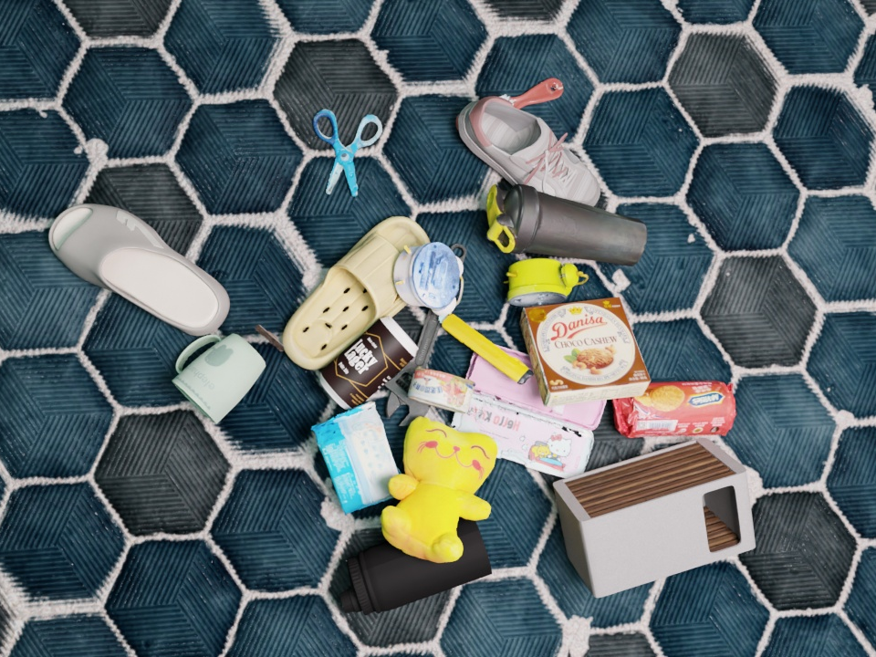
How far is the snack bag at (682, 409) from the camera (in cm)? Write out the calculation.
Opposite edges: (613, 410), (736, 407)
Actual span parallel to the image plane ≈ 17.2 cm
Apparent span = √((736 − 613)² + (410 − 407)²) = 123 px
Focal length ≈ 840 px
Distance from the camera = focal length × actual span / apparent span = 840 × 17.2 / 123 = 117.5 cm
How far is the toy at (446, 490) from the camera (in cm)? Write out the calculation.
Opposite edges: (456, 429), (419, 559)
Actual span parallel to the image plane ≈ 17.6 cm
Apparent span = √((456 − 419)² + (559 − 429)²) = 135 px
Distance from the camera = focal length × actual span / apparent span = 840 × 17.6 / 135 = 109.5 cm
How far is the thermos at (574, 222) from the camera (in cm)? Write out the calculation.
Opposite edges: (487, 215), (647, 233)
Actual span parallel to the image plane ≈ 22.5 cm
Apparent span = √((647 − 487)² + (233 − 215)²) = 161 px
Distance from the camera = focal length × actual span / apparent span = 840 × 22.5 / 161 = 117.4 cm
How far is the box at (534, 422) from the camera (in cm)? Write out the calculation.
Opposite edges: (453, 413), (588, 462)
Actual span parallel to the image plane ≈ 20.2 cm
Apparent span = √((588 − 453)² + (462 − 413)²) = 144 px
Distance from the camera = focal length × actual span / apparent span = 840 × 20.2 / 144 = 117.8 cm
